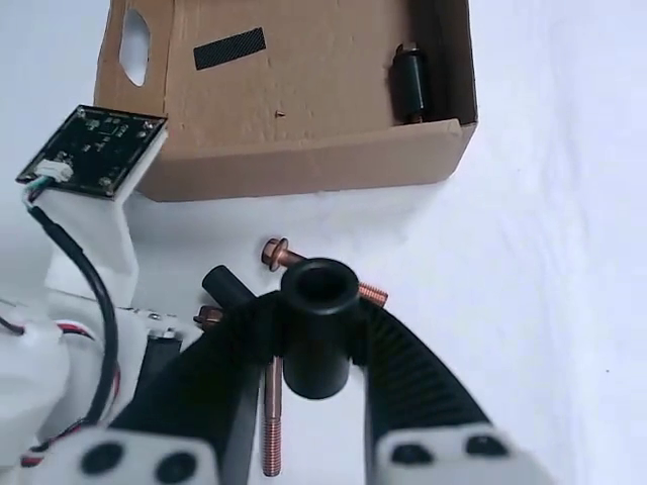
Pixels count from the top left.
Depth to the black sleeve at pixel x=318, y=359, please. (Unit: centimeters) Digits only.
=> 12.7
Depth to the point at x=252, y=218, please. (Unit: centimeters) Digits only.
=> 28.2
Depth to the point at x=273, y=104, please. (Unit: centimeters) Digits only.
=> 29.8
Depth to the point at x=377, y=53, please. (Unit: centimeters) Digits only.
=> 29.5
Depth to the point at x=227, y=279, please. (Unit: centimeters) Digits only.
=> 25.8
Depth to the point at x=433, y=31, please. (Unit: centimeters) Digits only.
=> 29.2
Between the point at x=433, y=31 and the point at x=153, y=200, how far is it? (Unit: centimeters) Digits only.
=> 20.8
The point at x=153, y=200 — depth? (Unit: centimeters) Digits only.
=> 28.8
